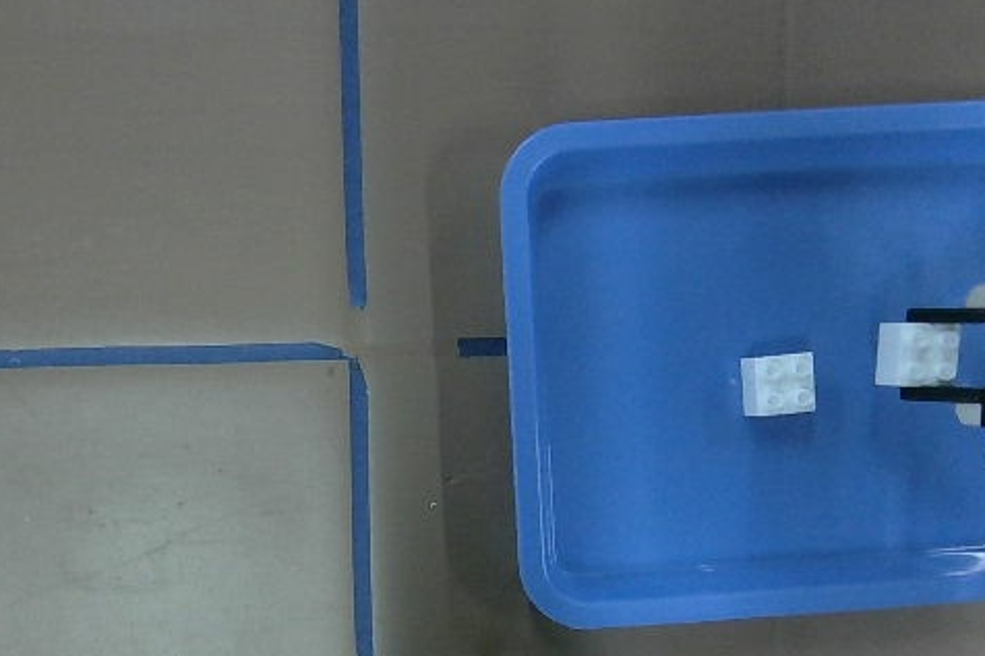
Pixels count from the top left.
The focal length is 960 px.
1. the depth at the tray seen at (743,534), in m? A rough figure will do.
0.54 m.
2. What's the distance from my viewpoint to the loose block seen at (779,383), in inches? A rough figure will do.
20 in.
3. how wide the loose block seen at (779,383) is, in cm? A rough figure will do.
4 cm.
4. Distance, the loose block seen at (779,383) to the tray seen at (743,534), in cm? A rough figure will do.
9 cm.
